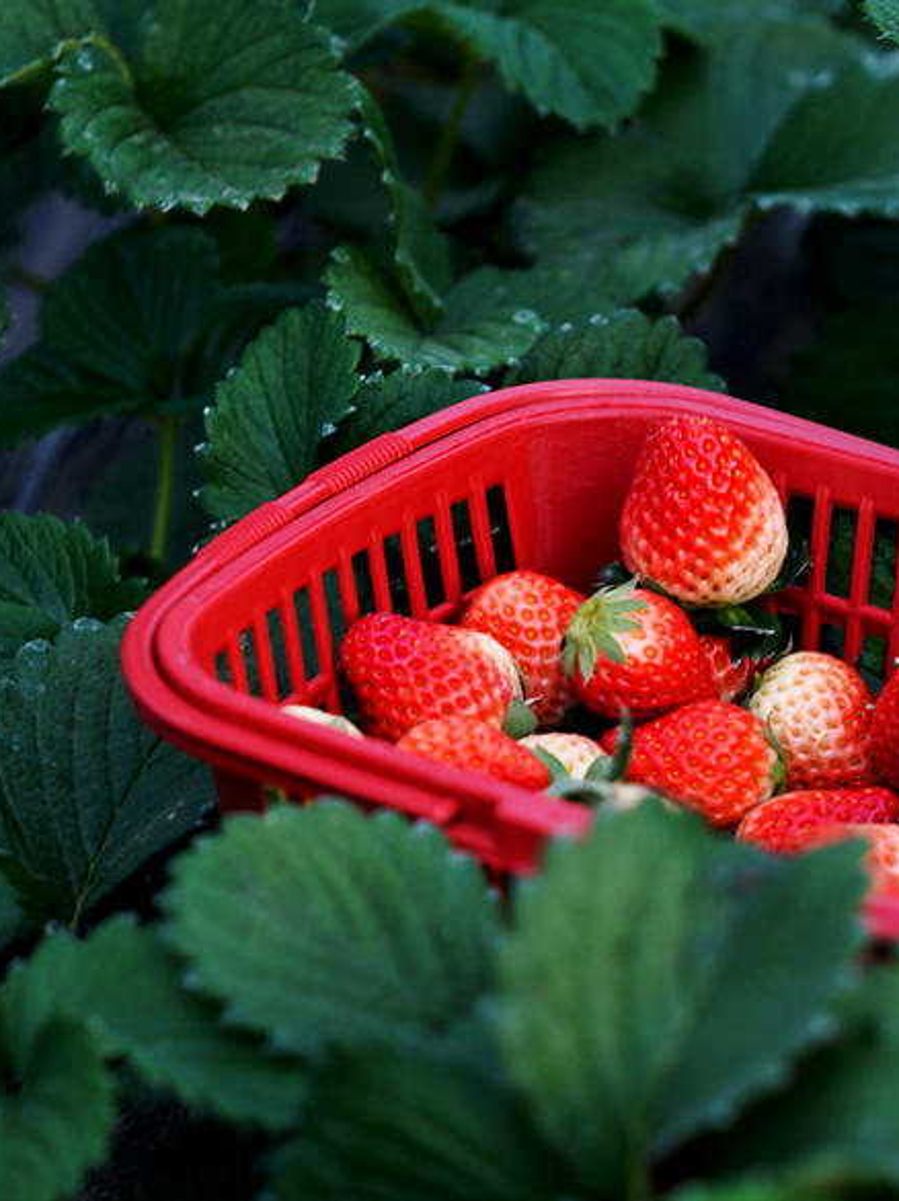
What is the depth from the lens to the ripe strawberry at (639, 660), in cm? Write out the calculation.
Edges: (565, 677), (696, 633)
True size across the line of sight ≈ 3.3 cm
Size in pixels = sqrt((696 - 565)^2 + (677 - 633)^2) = 138 px
Focal length ≈ 4150 px
Depth = focal length * true size / size in pixels = 4150 * 3.3 / 138 = 99.2 cm
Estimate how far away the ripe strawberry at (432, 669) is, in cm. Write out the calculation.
Edges: (347, 678), (522, 679)
True size across the line of sight ≈ 4.1 cm
Size in pixels = sqrt((522 - 347)^2 + (679 - 678)^2) = 175 px
Depth = focal length * true size / size in pixels = 4150 * 4.1 / 175 = 97.2 cm
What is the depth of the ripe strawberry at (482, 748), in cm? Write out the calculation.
Edges: (403, 734), (549, 783)
True size across the line of sight ≈ 3.5 cm
Size in pixels = sqrt((549 - 403)^2 + (783 - 734)^2) = 154 px
Depth = focal length * true size / size in pixels = 4150 * 3.5 / 154 = 94.3 cm
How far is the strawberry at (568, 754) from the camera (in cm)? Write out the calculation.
Edges: (519, 738), (583, 779)
True size across the line of sight ≈ 1.8 cm
Size in pixels = sqrt((583 - 519)^2 + (779 - 738)^2) = 76 px
Depth = focal length * true size / size in pixels = 4150 * 1.8 / 76 = 98.3 cm
